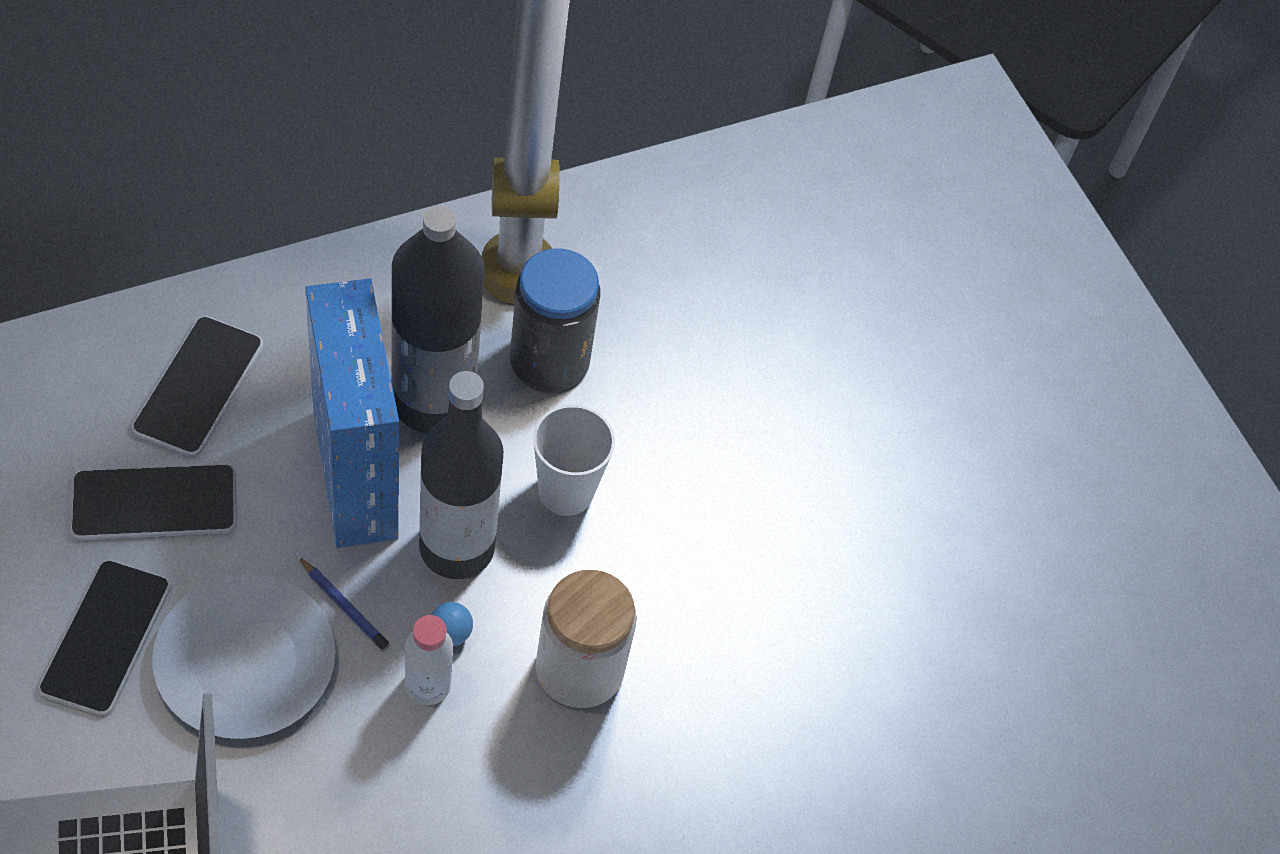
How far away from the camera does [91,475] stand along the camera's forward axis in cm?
197.2

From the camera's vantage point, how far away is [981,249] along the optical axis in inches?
88.61

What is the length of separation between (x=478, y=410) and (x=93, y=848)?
1.724 ft

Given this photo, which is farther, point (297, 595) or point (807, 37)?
point (807, 37)

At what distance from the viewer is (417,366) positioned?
6.377 feet

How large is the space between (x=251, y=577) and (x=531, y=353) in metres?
0.364

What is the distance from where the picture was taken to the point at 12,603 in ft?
6.237

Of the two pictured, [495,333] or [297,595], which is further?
[495,333]

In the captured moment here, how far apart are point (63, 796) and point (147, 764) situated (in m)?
0.080

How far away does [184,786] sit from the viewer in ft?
5.948

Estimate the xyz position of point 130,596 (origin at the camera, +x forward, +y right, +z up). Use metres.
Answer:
(1.909, -0.492, -0.164)

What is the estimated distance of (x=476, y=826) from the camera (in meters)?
1.835

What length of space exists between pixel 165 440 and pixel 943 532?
0.804m

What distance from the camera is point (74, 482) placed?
1966 mm

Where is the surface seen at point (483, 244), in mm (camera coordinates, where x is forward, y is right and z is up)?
(2180, -173, 201)

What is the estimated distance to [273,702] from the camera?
1.871 metres

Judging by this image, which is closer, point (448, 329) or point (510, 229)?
point (448, 329)
